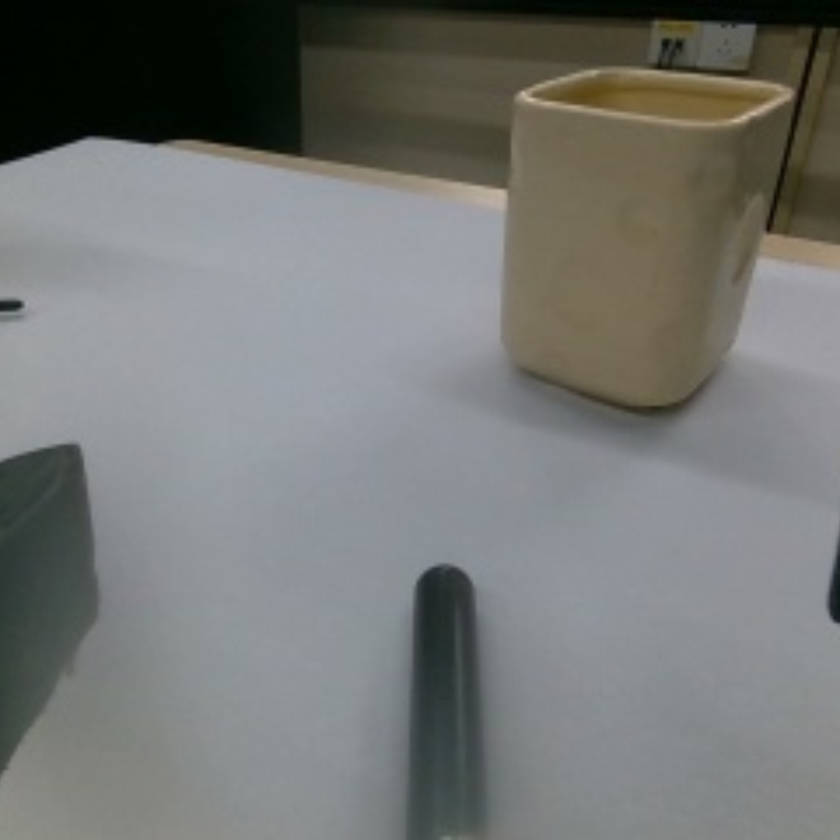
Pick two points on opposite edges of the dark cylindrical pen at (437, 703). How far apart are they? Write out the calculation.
Real span ≈ 1.4 cm
Endpoints: (414, 703), (477, 703)
Span in pixels = 477 − 414 = 63 px
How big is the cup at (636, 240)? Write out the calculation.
Real span ≈ 13.5 cm
Endpoints: (616, 405), (657, 71)
Span in pixels = √((657 − 616)² + (405 − 71)²) = 337 px
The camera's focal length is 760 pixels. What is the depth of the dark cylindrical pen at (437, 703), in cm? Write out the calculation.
Depth = focal length × real span / span in pixels = 760 × 1.4 / 63 = 16.9 cm
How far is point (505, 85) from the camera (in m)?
1.511
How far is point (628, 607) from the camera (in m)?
0.212
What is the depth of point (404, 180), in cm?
62.4
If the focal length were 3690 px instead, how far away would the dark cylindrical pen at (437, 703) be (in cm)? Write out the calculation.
Depth = focal length × real span / span in pixels = 3690 × 1.4 / 63 = 82.0 cm
